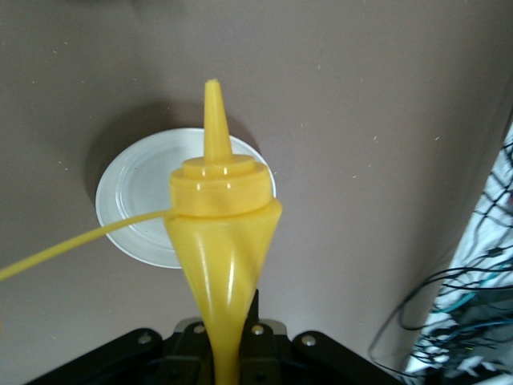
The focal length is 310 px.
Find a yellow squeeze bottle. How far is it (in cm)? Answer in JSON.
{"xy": [227, 208], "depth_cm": 9.1}
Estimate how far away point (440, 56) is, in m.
0.349
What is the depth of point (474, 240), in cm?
57.1
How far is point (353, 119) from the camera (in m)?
0.368
